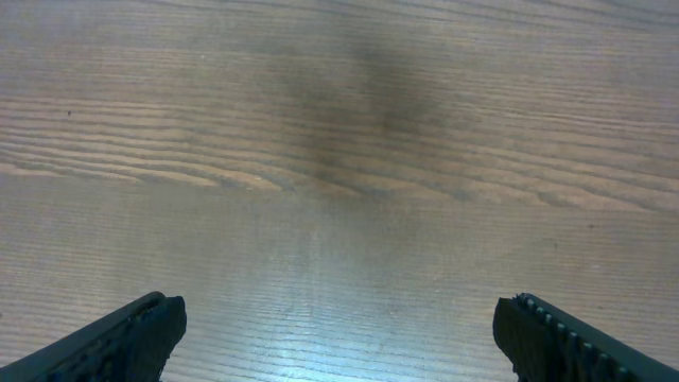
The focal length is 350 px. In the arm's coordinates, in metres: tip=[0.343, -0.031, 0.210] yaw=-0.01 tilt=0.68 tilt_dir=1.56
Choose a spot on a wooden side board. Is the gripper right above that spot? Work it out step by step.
Wooden side board: at (341, 288)
Where the gripper would land: (339, 284)
Offset right in the picture ~ 0.001 m
Offset up in the picture ~ -0.003 m
Picture right, in the arm's axes = (cos(yaw), sin(yaw)) = (cos(-0.01), sin(-0.01)) = (1.000, -0.010)
Picture up, in the arm's axes = (-sin(yaw), cos(yaw)) = (0.010, 1.000)
Move = offset right * picture right + offset up * picture up = 0.001 * (1.000, -0.010) + (-0.003) * (0.010, 1.000) = (0.001, -0.003) m
Target = tip + move = (0.343, -0.031) + (0.001, -0.003) = (0.344, -0.034) m
Distance to move = sqrt(0.001**2 + (-0.003)**2) = 0.003 m
Lined up (within 0.02 m)? 0.003 < 0.02, so yes
